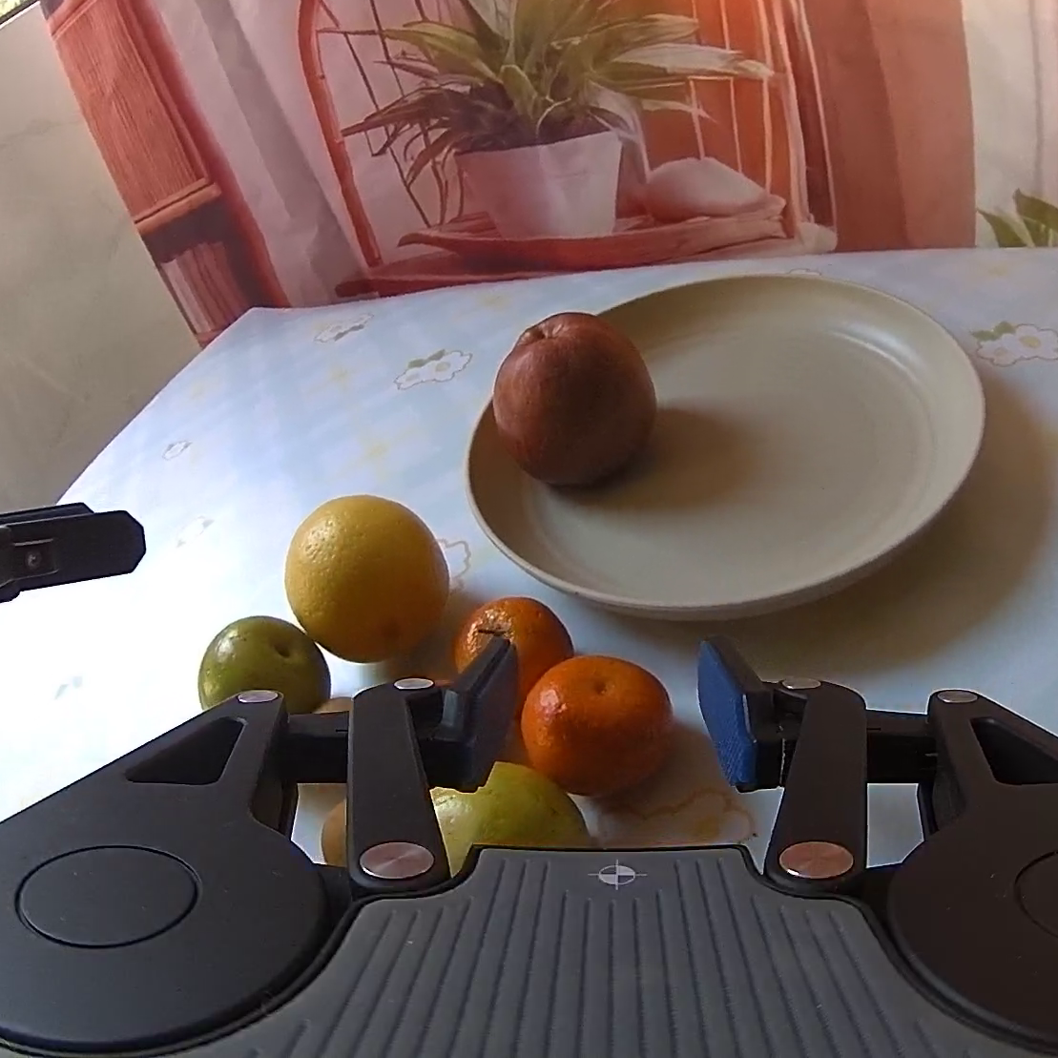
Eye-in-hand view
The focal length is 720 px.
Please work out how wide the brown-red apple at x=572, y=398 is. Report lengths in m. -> 0.061 m
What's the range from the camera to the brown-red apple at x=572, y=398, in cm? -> 24.9 cm
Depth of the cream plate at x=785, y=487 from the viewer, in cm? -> 25.2 cm
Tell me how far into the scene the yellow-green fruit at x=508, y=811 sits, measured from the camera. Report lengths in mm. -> 138 mm
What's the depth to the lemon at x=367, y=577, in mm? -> 211 mm
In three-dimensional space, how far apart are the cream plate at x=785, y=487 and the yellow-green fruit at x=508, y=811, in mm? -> 157 mm
